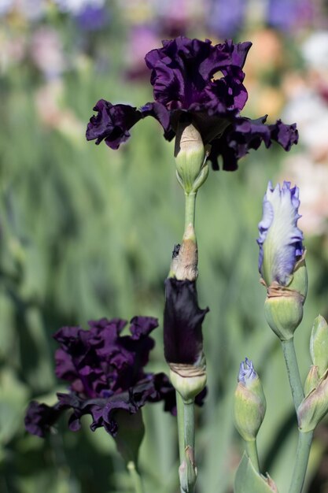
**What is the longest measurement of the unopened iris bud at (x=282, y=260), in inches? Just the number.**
3.8

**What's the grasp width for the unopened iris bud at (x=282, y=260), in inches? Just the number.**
1.1

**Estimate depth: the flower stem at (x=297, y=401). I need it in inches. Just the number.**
25.8

